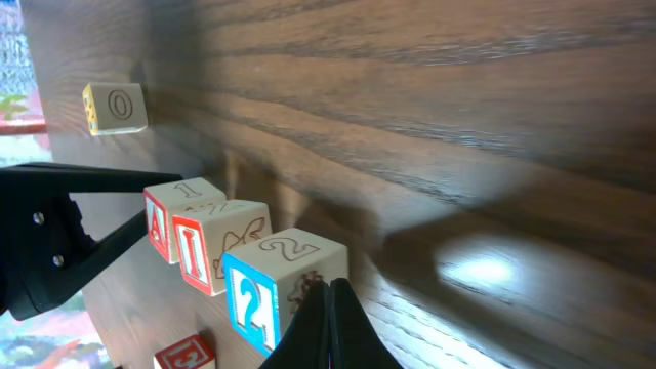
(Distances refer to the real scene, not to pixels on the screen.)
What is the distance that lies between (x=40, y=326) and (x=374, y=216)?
1285 mm

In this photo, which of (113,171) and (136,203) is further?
(136,203)

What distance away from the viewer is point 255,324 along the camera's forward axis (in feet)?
0.34

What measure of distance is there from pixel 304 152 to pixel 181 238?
6.4cm

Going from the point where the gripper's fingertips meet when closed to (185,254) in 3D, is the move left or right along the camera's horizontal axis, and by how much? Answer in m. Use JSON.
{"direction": "left", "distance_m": 0.057}

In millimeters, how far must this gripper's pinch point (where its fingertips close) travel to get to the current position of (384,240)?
26

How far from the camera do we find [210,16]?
0.474 feet

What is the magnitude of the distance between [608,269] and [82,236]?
21.8 centimetres

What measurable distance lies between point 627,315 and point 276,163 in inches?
4.20

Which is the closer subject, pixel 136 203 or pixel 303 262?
pixel 303 262

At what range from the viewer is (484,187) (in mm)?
75

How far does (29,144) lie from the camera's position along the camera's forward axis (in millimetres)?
875

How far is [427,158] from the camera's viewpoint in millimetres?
84

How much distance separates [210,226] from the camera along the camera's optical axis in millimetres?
121

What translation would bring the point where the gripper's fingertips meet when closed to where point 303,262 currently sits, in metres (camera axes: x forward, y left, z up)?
(0.003, 0.006, 0.011)

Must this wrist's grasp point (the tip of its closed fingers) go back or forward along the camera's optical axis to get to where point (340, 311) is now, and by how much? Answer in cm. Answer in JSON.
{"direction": "back", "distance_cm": 2.0}

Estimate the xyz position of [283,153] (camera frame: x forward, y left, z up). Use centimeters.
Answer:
(12.6, 1.6, 1.1)

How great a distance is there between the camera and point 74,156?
0.49m

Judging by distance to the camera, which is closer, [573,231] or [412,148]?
[573,231]

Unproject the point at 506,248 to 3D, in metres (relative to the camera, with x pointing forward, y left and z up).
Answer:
(0.074, -0.041, -0.015)

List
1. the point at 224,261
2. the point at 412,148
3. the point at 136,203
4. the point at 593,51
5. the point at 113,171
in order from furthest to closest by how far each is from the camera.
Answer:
the point at 136,203, the point at 113,171, the point at 224,261, the point at 412,148, the point at 593,51

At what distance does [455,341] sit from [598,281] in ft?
0.13

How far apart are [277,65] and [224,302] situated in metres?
0.14

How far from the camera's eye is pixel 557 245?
67 millimetres

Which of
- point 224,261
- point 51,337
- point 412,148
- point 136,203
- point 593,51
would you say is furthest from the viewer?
point 51,337

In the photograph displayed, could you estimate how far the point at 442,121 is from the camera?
7.9 centimetres

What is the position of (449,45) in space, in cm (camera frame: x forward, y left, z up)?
(7.5, -2.8, 3.1)
